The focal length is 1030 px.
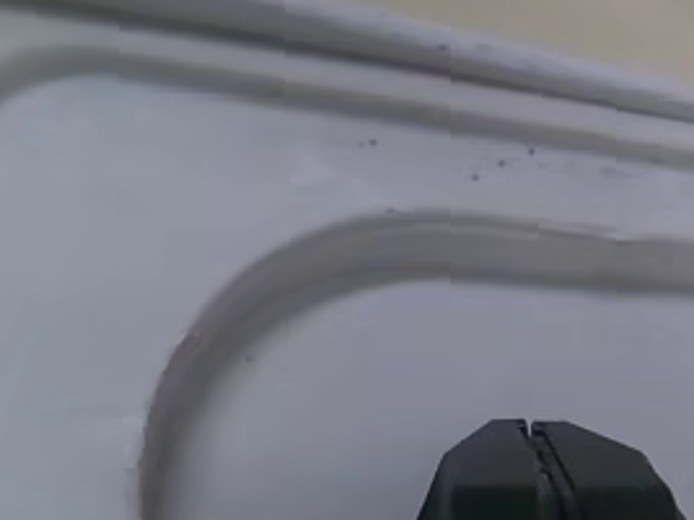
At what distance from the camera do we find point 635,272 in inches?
4.81

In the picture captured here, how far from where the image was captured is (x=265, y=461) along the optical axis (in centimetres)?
9.6

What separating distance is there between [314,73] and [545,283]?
35 millimetres

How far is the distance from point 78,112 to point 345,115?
1.10 inches

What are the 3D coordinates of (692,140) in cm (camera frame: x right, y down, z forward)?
(4.4, -1.5, 12.9)

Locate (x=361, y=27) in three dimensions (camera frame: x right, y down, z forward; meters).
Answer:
(0.002, -0.025, 0.117)

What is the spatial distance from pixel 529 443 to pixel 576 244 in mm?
42

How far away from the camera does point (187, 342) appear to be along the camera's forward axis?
0.316 feet

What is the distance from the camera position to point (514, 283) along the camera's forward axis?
117mm

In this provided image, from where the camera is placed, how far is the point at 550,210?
11.7 cm

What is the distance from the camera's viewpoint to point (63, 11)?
11.0 cm

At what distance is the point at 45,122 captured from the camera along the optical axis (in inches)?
4.08

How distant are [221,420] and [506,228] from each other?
0.04 metres

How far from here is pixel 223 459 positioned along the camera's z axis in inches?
3.72

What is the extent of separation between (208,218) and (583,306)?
0.04 m

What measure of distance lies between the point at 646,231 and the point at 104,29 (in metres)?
0.06

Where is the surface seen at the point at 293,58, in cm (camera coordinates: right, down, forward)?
(-0.6, -2.2, 11.6)

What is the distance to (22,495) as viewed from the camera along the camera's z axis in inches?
3.34
